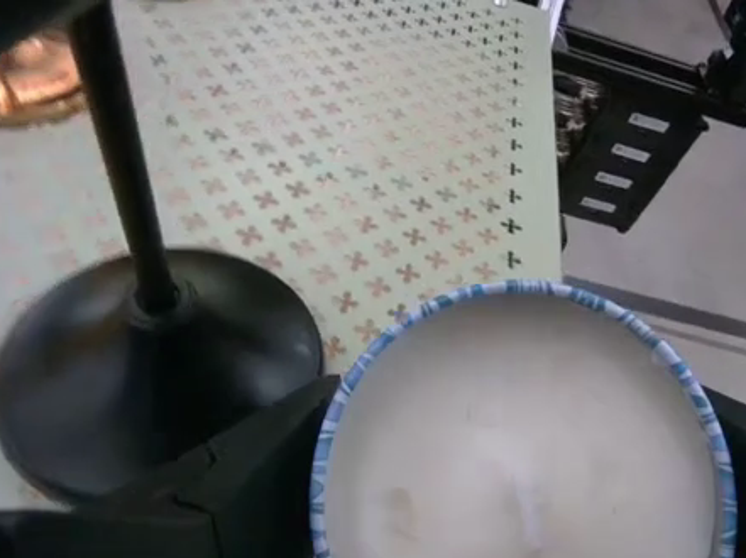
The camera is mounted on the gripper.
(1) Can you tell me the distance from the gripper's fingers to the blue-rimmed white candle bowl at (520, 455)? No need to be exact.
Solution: 2 centimeters in a straight line.
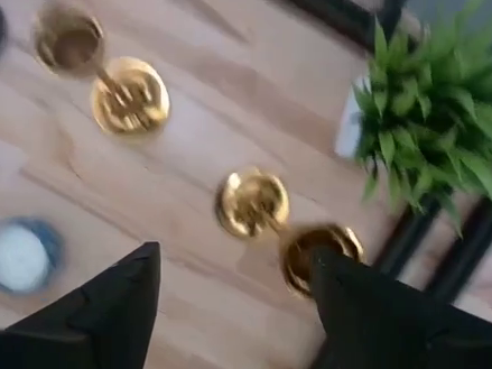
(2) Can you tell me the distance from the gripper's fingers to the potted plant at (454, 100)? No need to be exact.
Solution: 15 centimeters in a straight line.
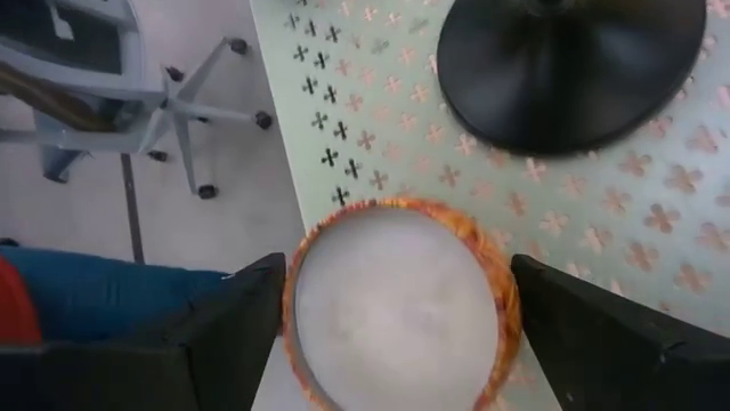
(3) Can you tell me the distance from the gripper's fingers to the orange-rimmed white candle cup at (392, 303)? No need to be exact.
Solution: 3 centimeters in a straight line.
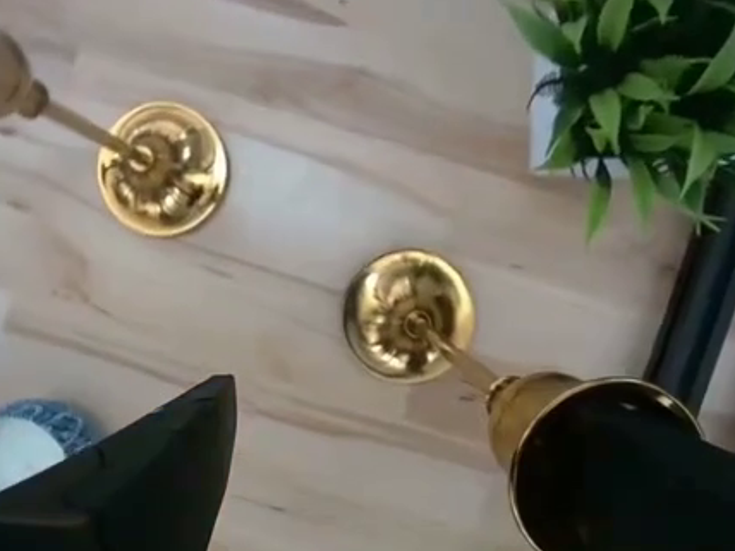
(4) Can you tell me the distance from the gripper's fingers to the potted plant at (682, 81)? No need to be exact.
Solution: 12 centimeters in a straight line.
